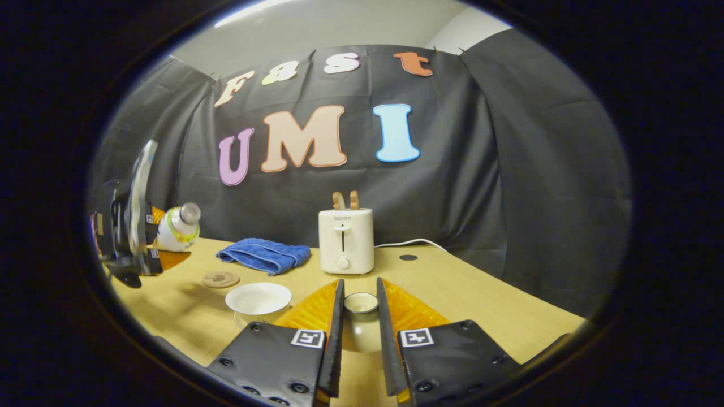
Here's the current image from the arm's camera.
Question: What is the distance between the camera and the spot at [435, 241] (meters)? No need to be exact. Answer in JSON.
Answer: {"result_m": 0.64}

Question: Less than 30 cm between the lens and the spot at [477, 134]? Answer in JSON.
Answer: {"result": false}

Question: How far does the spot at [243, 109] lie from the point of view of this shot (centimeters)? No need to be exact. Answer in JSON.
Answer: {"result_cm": 70}

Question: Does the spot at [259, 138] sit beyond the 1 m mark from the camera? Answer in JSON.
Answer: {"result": false}

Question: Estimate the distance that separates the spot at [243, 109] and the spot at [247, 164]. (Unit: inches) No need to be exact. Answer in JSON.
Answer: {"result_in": 16}

